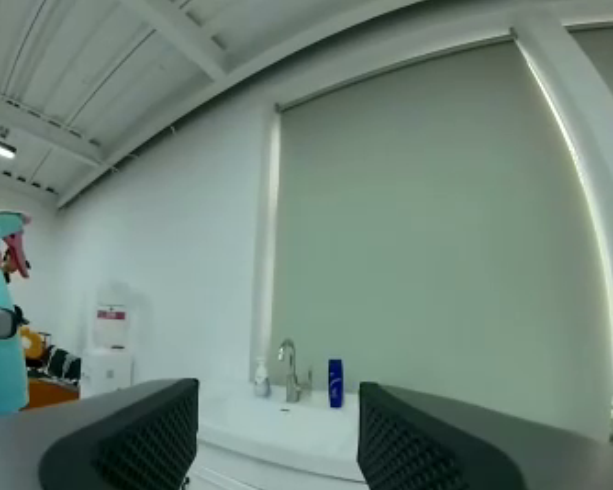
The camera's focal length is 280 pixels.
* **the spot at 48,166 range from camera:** 2.7 m
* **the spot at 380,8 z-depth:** 1.2 m
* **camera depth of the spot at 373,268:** 1.2 m
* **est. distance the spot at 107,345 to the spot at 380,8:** 2.6 m
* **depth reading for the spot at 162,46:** 1.6 m
